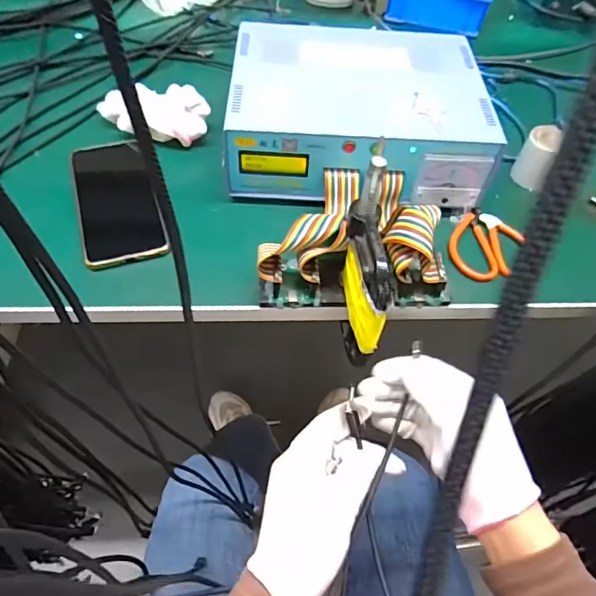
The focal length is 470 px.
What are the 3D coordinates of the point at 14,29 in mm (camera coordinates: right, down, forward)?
(-382, -362, 636)

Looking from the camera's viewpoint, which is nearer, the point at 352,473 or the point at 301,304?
the point at 352,473

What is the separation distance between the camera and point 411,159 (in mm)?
438

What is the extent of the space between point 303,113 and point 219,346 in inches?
29.52

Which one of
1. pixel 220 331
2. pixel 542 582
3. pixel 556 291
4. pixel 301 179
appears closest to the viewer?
pixel 542 582

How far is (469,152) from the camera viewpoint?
0.429 metres

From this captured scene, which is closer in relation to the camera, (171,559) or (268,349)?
(171,559)

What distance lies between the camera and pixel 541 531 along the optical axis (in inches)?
12.28

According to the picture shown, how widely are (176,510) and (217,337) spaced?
57.4 centimetres

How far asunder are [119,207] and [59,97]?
157 millimetres

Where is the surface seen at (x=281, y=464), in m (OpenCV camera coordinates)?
(-0.012, 0.120, 0.339)

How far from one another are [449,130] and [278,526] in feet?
1.167

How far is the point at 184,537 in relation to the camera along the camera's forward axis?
0.524 meters

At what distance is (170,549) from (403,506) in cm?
26.7

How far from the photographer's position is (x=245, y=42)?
19.51 inches

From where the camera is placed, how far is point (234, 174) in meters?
0.455

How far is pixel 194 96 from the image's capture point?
513 millimetres

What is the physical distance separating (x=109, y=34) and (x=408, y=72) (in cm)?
43.9

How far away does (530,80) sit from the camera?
0.628 metres

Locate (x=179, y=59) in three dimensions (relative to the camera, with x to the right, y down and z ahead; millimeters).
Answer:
(-156, -316, 624)

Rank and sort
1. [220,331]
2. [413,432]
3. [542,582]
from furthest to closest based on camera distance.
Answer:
[220,331], [413,432], [542,582]

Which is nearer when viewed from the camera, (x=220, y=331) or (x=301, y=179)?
(x=301, y=179)

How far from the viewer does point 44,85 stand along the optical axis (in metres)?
0.567
